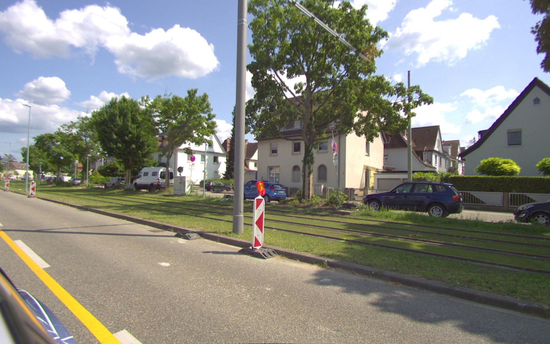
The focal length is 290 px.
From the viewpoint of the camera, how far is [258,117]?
21.0m

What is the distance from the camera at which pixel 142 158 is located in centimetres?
3414

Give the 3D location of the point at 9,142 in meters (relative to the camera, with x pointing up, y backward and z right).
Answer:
(4.92, -51.58, -47.23)

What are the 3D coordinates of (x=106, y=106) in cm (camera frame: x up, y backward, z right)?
(736, -3349, -1923)

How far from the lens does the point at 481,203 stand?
711 inches

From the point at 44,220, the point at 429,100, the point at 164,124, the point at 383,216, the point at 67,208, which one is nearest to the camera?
the point at 44,220

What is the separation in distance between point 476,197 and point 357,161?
12639 mm

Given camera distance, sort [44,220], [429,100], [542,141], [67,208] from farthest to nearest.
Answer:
1. [542,141]
2. [67,208]
3. [429,100]
4. [44,220]

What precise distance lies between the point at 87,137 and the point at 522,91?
179 ft

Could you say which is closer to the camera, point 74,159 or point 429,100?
point 429,100

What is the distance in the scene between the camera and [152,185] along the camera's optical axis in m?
30.8

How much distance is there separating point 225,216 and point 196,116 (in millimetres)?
17866

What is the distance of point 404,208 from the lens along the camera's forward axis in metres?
12.4

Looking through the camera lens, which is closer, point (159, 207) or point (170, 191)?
point (159, 207)

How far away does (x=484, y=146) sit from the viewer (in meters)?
22.8

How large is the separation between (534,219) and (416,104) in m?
6.42

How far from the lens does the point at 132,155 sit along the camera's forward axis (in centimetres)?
3279

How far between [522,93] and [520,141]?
287 inches

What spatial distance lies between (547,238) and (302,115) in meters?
13.0

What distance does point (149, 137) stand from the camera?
1283 inches

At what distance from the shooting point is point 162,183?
30041 mm

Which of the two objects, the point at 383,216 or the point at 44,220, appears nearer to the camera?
the point at 44,220

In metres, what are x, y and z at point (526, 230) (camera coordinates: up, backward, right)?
(-1.88, -9.37, 8.40)
